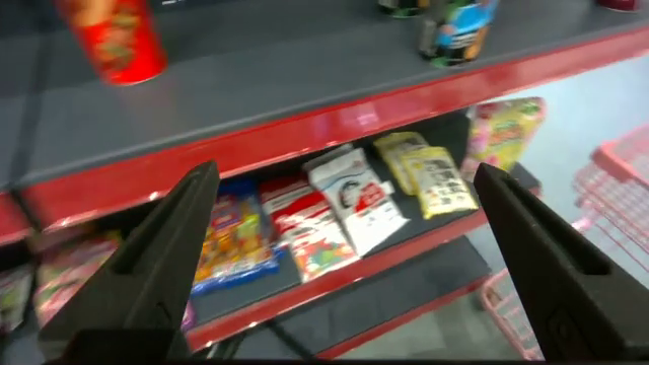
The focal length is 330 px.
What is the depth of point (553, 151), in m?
1.600
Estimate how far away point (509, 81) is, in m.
0.409
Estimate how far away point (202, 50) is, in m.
0.413
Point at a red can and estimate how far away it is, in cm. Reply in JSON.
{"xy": [112, 25], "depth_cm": 31.7}
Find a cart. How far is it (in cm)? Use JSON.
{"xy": [611, 186], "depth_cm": 64.2}
